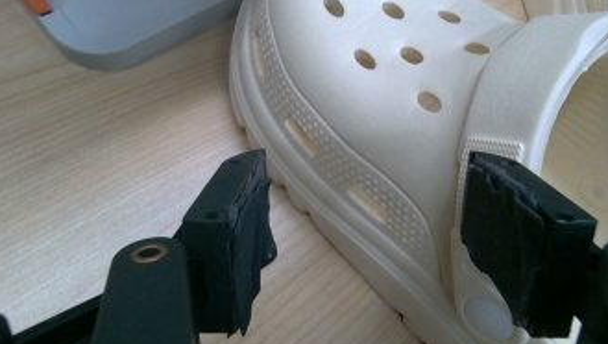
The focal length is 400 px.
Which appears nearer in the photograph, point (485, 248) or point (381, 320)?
point (485, 248)

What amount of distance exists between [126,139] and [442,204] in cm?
13.2

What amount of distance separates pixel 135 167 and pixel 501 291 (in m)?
0.146

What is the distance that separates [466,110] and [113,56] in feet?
0.484

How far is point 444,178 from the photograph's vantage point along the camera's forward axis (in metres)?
0.122

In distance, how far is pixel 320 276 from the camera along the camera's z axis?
0.172m

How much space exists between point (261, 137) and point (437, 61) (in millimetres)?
76

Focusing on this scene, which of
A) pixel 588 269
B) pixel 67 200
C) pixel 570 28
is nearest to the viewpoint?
pixel 588 269

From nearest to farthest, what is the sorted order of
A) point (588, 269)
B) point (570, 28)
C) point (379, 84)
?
point (588, 269) < point (570, 28) < point (379, 84)

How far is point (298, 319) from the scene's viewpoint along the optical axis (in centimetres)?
16.4

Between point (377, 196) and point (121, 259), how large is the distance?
0.090 meters

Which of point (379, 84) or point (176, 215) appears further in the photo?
point (176, 215)

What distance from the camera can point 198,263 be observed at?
2.98 inches

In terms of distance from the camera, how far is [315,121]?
0.476ft

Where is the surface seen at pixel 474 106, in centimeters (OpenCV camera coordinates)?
(5.0, -1.9, 11.5)

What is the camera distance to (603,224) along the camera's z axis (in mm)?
158

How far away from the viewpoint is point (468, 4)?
0.493 feet

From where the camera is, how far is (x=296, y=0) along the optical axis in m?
0.148

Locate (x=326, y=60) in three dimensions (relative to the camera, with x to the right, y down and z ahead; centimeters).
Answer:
(0.8, -3.9, 14.1)

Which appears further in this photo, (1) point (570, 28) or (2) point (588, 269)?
(1) point (570, 28)

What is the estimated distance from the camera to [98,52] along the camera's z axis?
175 millimetres

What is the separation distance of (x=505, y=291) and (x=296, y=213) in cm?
11.0

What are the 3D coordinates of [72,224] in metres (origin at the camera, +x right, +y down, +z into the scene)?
(-0.089, 0.020, 0.159)
